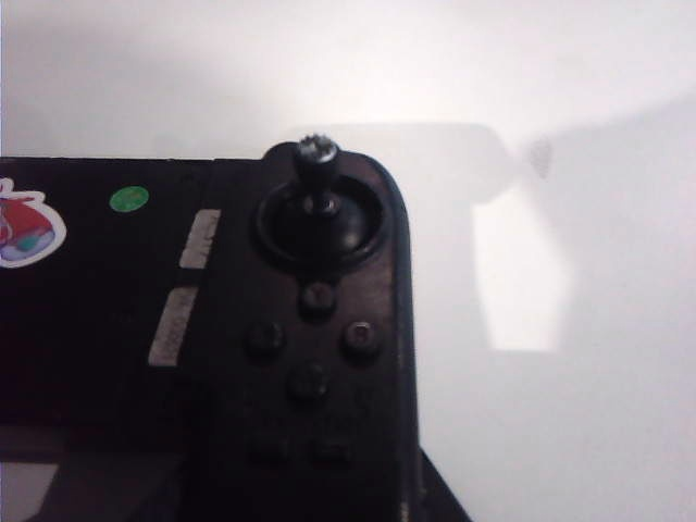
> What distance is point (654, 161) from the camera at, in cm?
About 16.8 cm.
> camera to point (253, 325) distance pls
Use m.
About 0.089 m.
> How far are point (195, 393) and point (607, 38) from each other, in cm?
About 21.1 cm.
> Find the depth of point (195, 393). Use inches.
About 3.4 in.
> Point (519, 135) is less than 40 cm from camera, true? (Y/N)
Y.
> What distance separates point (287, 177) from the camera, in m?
About 0.114 m.
